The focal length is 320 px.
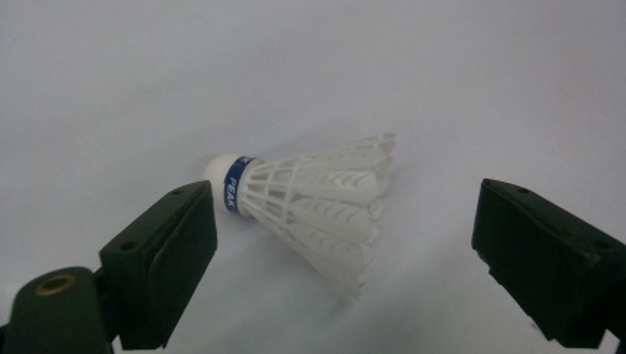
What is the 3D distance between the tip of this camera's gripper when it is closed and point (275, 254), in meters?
0.052

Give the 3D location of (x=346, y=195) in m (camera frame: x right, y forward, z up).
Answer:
(0.011, 0.105, -0.006)

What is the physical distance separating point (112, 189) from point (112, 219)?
14mm

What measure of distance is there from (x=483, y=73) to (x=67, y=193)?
0.243 m

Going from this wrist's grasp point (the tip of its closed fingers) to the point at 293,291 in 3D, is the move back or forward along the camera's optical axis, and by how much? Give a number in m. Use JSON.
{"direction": "forward", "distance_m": 0.029}

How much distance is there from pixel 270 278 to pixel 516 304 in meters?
0.117

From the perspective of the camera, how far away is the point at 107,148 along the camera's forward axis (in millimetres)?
157

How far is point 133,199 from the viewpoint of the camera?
14.9 centimetres

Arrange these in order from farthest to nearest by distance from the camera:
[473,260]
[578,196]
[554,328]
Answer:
[578,196] → [473,260] → [554,328]

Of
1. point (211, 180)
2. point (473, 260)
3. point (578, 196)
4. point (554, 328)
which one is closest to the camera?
point (554, 328)

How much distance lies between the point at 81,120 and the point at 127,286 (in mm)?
138

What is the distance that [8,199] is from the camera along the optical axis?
14.3 centimetres

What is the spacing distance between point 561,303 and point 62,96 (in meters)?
0.217

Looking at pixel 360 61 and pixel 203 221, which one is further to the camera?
pixel 360 61

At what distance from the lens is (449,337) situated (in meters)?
0.143

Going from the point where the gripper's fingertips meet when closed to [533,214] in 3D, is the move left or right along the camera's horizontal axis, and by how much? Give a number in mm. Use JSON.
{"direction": "right", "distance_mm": 41}

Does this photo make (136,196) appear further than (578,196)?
No

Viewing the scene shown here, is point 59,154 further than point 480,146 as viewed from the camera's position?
No

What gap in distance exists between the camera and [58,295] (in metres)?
0.057

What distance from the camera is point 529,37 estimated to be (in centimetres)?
22.3

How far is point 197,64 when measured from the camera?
182mm

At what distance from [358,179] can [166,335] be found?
6.8cm

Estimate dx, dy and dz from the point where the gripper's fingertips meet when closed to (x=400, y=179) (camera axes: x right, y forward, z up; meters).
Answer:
(0.037, 0.056, 0.006)

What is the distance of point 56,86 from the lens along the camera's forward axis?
0.545 feet

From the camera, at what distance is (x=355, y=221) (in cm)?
10.1

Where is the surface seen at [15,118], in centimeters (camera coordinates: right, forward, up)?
(-14.7, 15.7, 2.9)

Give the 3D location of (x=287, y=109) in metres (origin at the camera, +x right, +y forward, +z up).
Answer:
(-0.015, 0.177, 0.037)
